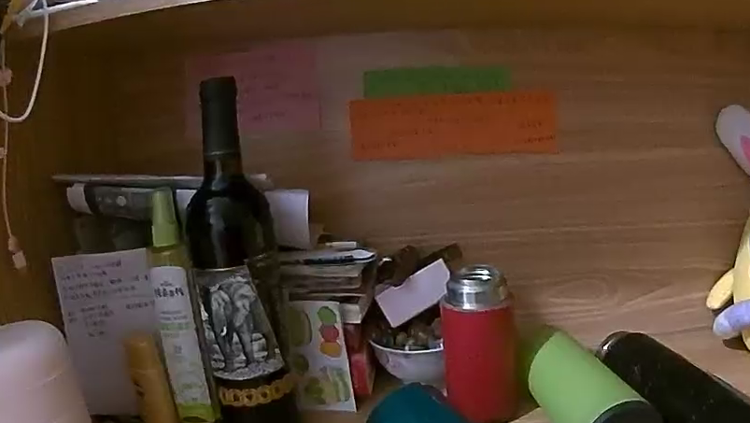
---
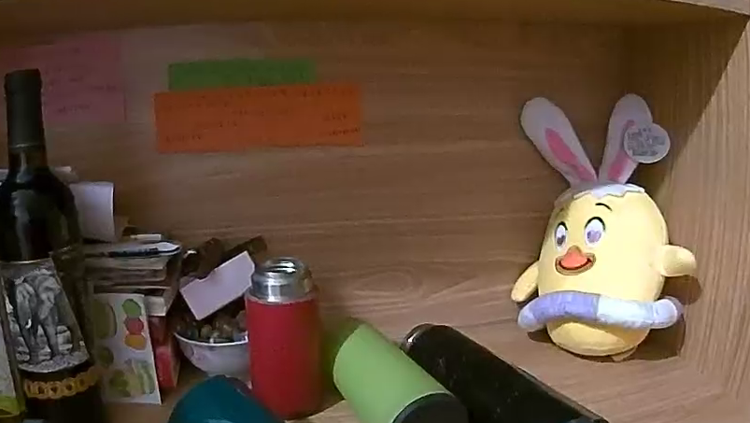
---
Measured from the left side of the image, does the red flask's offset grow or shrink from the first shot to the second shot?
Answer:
shrink
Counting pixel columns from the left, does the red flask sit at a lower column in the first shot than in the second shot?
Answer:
no
